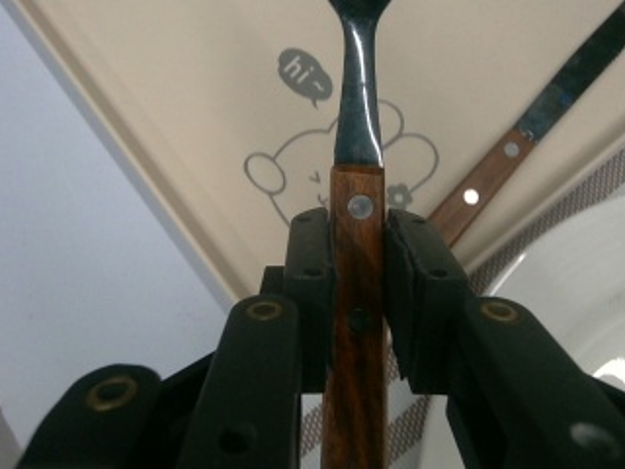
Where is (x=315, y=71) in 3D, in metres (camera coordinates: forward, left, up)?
(0.195, -0.001, 0.075)

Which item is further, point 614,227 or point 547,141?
point 547,141

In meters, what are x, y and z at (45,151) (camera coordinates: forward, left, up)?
(0.197, 0.122, 0.038)

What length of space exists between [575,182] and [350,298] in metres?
0.131

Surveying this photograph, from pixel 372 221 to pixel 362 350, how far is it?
2.8 centimetres

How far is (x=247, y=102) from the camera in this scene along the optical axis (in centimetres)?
19.4

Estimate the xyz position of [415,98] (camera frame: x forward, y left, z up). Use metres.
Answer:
(0.188, -0.046, 0.061)

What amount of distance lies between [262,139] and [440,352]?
0.137 m

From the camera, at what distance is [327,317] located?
0.248ft

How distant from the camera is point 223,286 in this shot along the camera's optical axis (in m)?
0.179

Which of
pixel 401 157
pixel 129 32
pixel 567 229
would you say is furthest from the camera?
pixel 129 32

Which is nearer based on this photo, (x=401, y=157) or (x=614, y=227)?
(x=614, y=227)

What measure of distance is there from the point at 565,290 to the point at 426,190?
66 mm

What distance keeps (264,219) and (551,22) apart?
16.0 cm

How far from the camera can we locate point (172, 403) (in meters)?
0.064

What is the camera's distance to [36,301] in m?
0.182

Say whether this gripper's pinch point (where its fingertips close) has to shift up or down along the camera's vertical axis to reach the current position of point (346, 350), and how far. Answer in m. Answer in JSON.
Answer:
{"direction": "down", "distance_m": 0.019}

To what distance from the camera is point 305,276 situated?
7.5 centimetres

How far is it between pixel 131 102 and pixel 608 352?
226 millimetres

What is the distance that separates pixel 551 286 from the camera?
138 millimetres

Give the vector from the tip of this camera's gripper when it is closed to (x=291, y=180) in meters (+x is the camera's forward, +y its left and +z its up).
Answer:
(0.072, 0.020, 0.030)

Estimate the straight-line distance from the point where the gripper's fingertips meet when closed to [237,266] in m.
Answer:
0.078

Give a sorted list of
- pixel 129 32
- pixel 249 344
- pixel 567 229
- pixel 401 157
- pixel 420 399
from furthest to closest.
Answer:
pixel 129 32 > pixel 401 157 > pixel 420 399 > pixel 567 229 > pixel 249 344

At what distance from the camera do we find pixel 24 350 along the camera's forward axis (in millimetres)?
178

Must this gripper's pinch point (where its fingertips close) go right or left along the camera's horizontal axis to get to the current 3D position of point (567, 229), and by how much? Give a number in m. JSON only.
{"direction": "right", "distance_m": 0.073}

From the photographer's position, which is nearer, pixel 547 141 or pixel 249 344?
pixel 249 344

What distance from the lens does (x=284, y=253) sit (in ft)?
0.580
